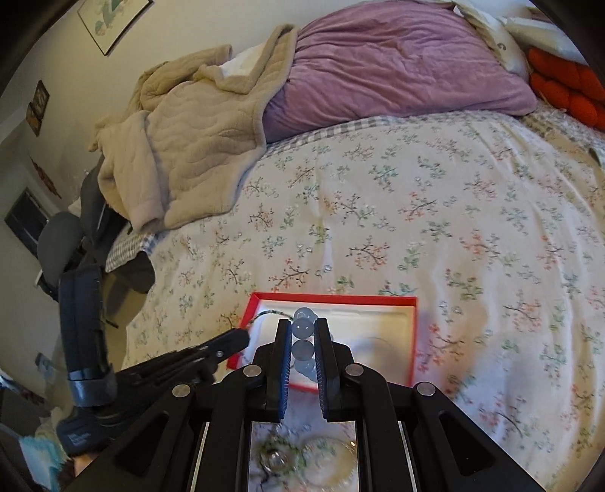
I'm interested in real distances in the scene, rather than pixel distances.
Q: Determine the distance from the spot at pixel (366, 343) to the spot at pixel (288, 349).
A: 131 millimeters
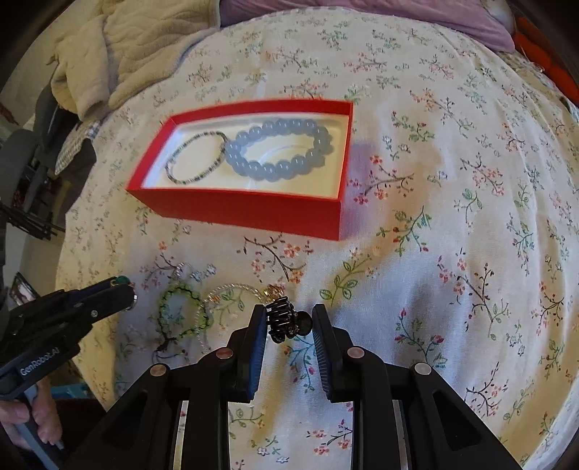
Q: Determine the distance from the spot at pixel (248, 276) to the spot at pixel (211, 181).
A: 79 millimeters
